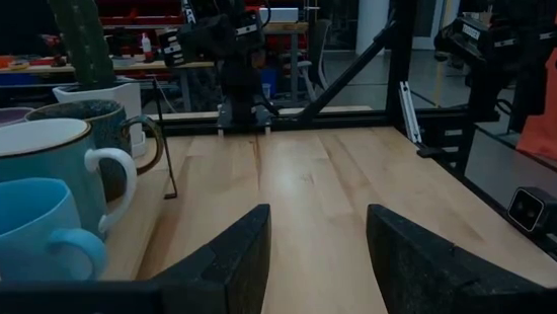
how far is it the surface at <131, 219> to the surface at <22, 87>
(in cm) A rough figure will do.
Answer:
Best guess: 303 cm.
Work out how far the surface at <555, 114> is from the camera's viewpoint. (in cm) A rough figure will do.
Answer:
Roughly 232 cm.
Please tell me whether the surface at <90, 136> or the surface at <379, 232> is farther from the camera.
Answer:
Looks like the surface at <90, 136>.
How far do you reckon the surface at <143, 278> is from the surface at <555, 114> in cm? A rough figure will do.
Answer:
They're about 299 cm apart.
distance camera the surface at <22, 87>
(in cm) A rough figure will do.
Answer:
That's 269 cm.
